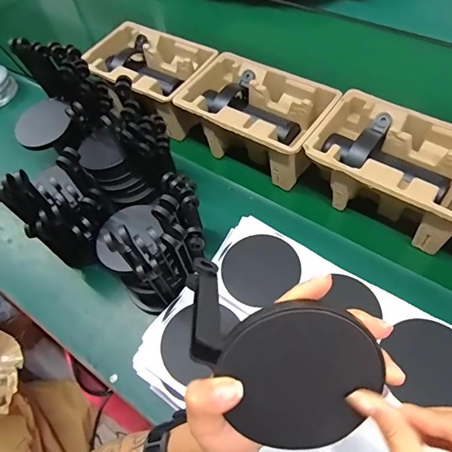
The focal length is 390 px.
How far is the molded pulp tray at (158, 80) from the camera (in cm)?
73.0
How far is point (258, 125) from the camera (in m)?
0.592
